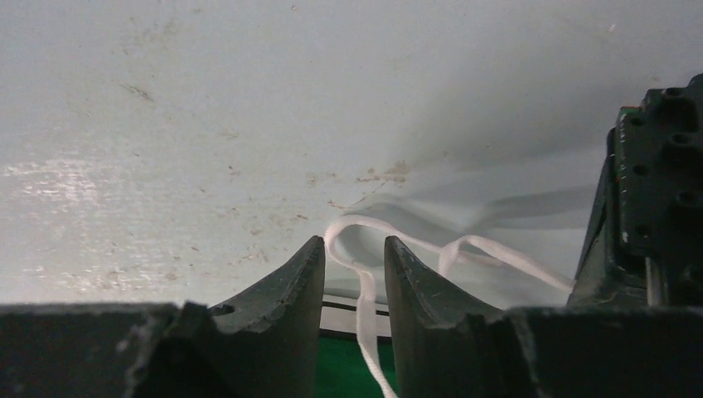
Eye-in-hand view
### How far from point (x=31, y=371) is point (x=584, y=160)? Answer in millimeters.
192 millimeters

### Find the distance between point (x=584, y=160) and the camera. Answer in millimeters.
164 millimeters

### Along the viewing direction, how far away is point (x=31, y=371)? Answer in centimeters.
3.1 centimeters

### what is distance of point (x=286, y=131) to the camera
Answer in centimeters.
16.4 centimeters

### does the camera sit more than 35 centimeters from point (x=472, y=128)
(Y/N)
N

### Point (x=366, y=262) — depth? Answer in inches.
7.5 inches

